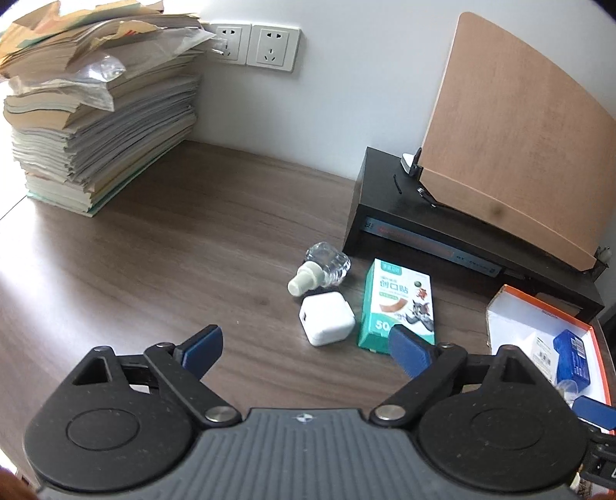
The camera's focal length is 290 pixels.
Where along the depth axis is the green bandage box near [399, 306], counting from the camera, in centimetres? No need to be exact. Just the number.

28

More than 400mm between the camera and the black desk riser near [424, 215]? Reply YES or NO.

NO

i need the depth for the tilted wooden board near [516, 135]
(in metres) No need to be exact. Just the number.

0.28

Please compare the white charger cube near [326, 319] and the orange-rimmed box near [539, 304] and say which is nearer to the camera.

white charger cube

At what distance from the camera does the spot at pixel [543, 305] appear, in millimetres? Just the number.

300

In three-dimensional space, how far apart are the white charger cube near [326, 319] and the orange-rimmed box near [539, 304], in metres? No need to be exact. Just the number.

0.31

